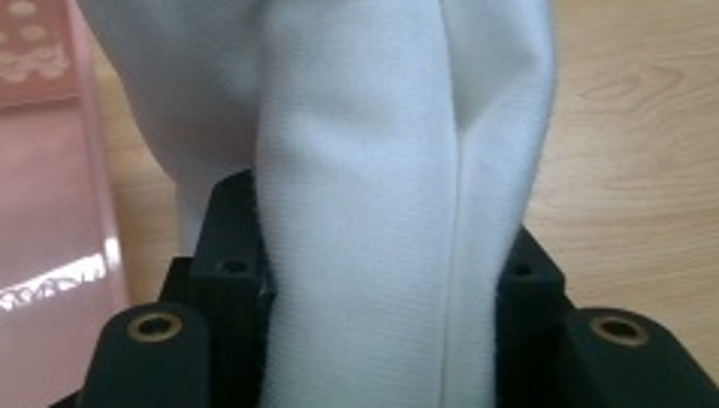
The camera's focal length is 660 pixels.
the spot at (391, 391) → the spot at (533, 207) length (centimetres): 26.8
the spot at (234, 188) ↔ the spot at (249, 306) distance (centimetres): 2.8
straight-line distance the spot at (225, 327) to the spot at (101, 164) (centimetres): 14.5
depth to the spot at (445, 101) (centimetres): 7.5
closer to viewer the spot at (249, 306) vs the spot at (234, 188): spot at (249, 306)
